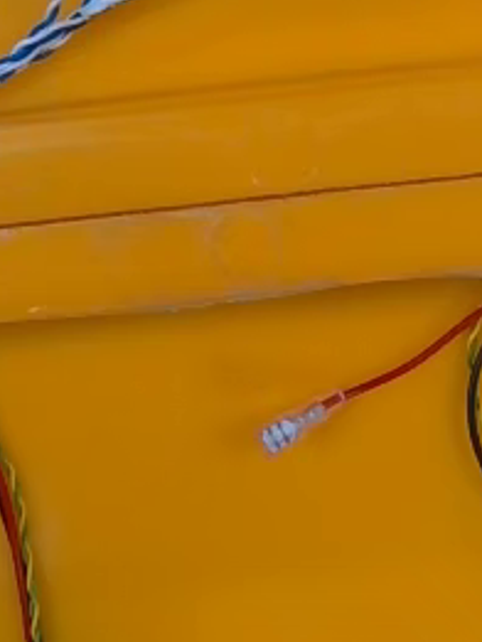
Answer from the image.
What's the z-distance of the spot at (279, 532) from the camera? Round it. Roughly 24 cm
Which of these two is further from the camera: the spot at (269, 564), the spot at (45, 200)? The spot at (269, 564)
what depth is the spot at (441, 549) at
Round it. Roughly 23 cm
